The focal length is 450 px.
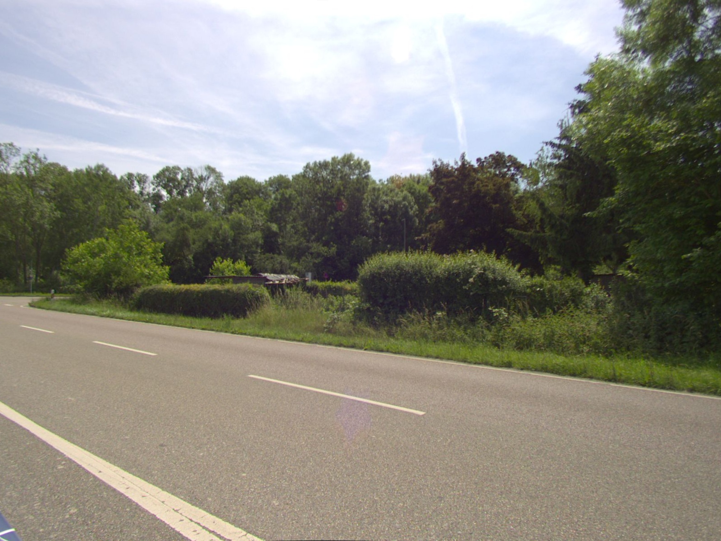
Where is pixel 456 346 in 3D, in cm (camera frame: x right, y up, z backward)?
(212, -163, -1021)

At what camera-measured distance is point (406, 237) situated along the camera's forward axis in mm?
59187

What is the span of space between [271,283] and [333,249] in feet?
74.5

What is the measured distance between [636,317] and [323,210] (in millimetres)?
53505

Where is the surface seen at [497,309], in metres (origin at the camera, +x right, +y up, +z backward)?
(3.44, -0.95, -11.64)

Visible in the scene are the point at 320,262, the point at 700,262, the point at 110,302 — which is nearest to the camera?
the point at 700,262

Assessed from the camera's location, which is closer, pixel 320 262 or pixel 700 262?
pixel 700 262

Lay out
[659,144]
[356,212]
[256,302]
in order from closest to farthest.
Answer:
[659,144]
[256,302]
[356,212]

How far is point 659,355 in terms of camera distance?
853cm

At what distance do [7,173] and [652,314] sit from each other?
59830mm

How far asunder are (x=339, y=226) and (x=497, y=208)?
26419 mm

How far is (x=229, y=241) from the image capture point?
58.7 m

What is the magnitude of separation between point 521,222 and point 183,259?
46703 millimetres

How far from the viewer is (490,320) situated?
11.4 m

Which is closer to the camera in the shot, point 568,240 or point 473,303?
point 473,303

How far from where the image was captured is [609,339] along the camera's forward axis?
939 cm

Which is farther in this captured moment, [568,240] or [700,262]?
[568,240]

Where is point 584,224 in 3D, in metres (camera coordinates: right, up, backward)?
(13.69, 2.76, -28.78)

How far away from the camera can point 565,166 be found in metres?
28.4

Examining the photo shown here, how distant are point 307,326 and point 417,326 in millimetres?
3998

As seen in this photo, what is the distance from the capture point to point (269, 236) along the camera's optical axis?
68168mm

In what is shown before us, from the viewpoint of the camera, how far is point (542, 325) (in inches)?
402

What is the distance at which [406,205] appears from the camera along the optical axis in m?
57.7
